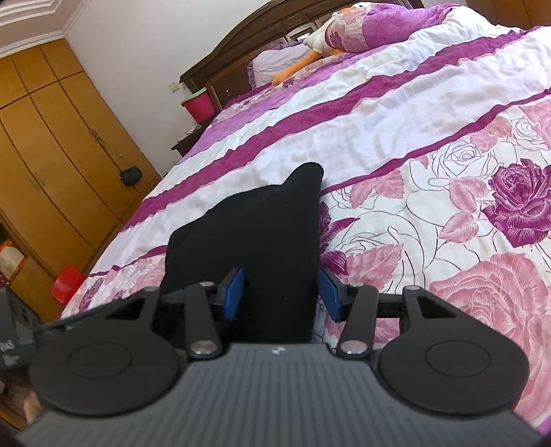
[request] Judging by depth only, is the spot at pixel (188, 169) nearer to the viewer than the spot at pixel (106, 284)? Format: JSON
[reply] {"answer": false}
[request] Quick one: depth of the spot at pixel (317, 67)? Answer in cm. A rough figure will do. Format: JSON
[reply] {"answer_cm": 109}
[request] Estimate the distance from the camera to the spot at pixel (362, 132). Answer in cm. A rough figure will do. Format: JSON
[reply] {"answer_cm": 33}
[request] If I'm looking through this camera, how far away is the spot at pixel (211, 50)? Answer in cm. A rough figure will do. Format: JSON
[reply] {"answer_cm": 178}
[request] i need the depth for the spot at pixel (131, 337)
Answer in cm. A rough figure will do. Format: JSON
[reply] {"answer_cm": 5}
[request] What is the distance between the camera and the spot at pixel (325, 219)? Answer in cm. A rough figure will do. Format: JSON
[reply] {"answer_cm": 26}
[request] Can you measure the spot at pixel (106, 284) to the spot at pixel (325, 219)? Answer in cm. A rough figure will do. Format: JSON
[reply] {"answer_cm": 49}
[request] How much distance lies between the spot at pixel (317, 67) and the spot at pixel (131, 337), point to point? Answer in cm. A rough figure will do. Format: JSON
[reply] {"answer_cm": 128}
